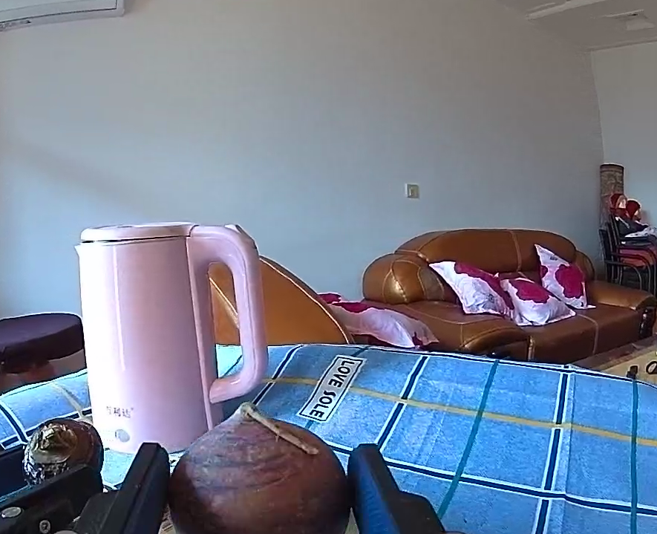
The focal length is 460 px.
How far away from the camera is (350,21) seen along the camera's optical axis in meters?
2.640

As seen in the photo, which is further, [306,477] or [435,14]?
[435,14]

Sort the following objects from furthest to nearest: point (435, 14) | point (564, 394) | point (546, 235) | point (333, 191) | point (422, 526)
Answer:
point (546, 235)
point (435, 14)
point (333, 191)
point (564, 394)
point (422, 526)

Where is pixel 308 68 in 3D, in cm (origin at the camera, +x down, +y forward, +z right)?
(-118.1, 253.3, -8.1)

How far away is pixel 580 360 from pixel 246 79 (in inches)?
94.72

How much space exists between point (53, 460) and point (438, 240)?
8.957ft

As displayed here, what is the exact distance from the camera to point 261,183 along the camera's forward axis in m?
2.445

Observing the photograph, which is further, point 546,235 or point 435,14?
point 546,235

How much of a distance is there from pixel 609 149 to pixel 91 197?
14.889ft

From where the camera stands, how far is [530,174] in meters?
3.404

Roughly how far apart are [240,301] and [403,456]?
200 mm

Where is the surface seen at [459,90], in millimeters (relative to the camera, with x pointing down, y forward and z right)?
(-1290, 3050, 971)

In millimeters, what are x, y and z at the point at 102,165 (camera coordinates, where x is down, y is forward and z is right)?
(-544, 2059, -1109)

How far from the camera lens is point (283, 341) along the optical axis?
44.91 inches

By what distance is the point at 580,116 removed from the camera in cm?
376.4

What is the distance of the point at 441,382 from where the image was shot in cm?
43.9

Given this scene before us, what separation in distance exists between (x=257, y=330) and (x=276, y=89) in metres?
2.316

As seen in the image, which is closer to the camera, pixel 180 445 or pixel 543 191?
pixel 180 445

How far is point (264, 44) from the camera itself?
2402 mm

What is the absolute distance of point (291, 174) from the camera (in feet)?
8.264

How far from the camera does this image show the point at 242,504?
88 millimetres

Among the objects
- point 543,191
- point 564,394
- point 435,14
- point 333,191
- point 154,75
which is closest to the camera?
point 564,394

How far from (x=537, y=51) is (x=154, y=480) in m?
4.388
